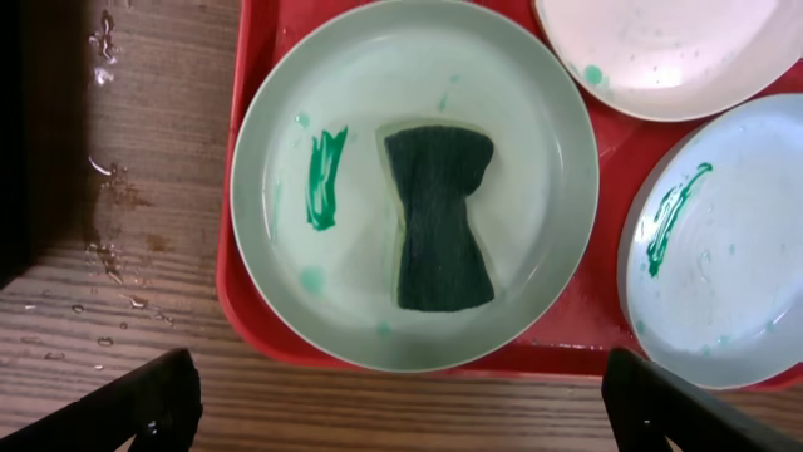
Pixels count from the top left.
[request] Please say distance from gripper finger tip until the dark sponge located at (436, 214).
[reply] 11.0 centimeters.
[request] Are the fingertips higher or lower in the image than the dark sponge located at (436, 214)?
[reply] Lower.
